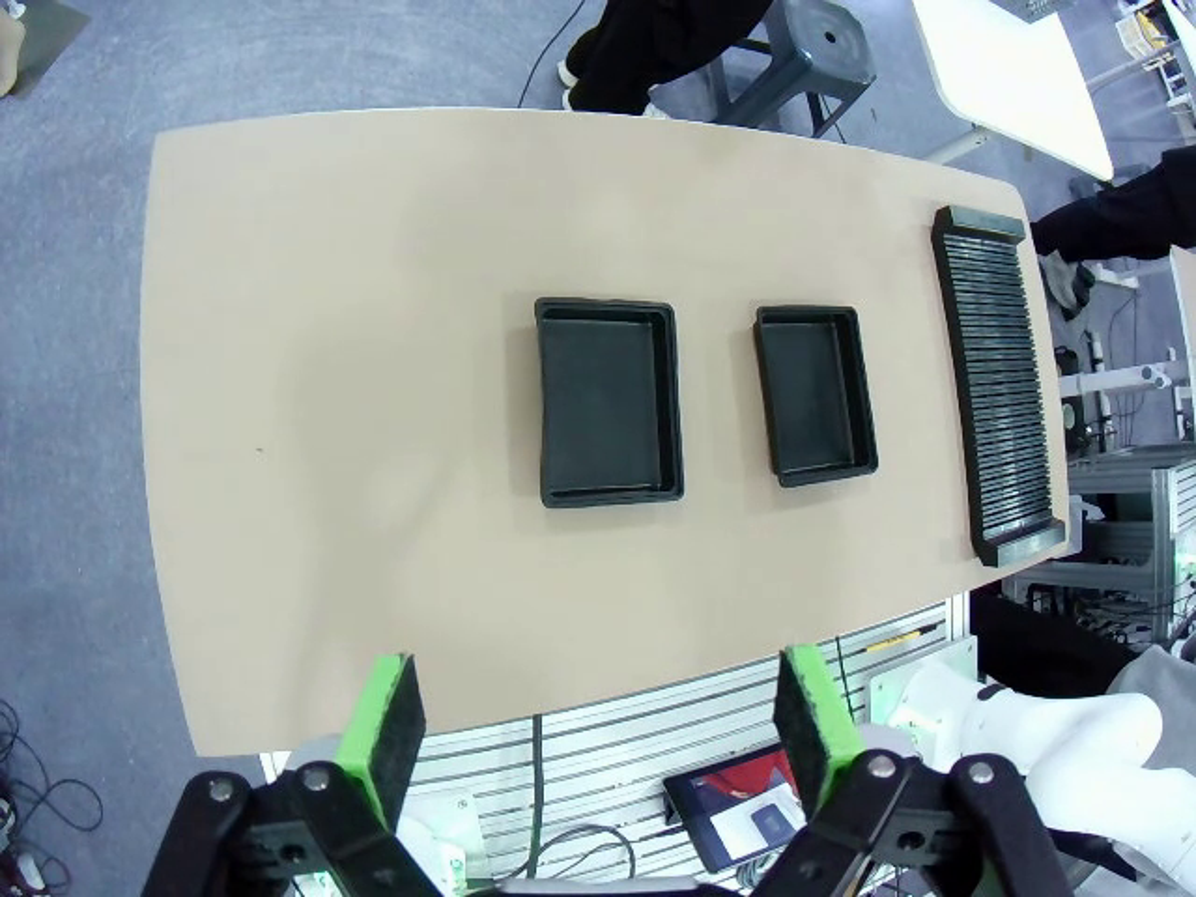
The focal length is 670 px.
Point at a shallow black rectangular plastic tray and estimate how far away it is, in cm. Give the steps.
Pixel: (608, 354)
Endpoints: (606, 301), (612, 503)
Size in the image = sqrt((612 - 606)^2 + (503 - 301)^2) = 202 px
Physical size: about 18.9 cm
Depth = focal length * physical size / size in the image = 670 * 18.9 / 202 = 62.7 cm
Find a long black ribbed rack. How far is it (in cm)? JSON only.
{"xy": [1015, 524], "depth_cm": 80.6}
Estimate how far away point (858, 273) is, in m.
0.75
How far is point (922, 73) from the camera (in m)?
2.07
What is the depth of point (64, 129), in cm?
112.4
